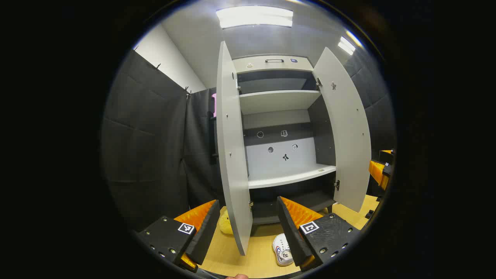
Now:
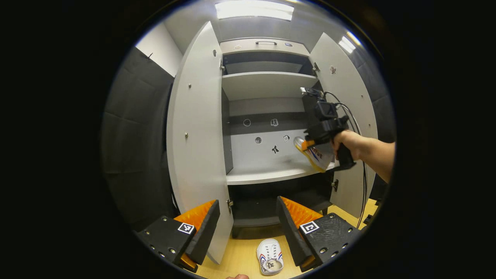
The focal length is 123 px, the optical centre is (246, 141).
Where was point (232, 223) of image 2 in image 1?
[252, 220]
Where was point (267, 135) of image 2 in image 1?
[278, 145]
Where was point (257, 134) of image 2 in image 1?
[269, 144]
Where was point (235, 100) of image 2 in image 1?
[248, 114]
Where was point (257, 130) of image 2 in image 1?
[269, 140]
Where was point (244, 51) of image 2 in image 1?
[256, 70]
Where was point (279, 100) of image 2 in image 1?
[287, 113]
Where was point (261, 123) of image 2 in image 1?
[272, 135]
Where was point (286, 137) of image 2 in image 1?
[294, 146]
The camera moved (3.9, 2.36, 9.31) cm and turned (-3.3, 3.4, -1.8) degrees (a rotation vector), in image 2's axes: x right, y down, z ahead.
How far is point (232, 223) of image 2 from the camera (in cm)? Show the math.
In image 1: (252, 220)
Lens distortion: too large to triangulate
Depth ≈ 36.7 cm
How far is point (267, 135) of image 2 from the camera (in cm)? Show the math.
In image 1: (278, 145)
Lens distortion: small
Corrected for the turn = (278, 145) rotated by (3.3, -3.4, 1.8) degrees = (270, 139)
Parallax in y = 139 − 135 = 4 px, too small to triangulate
Depth ≈ 65.2 cm
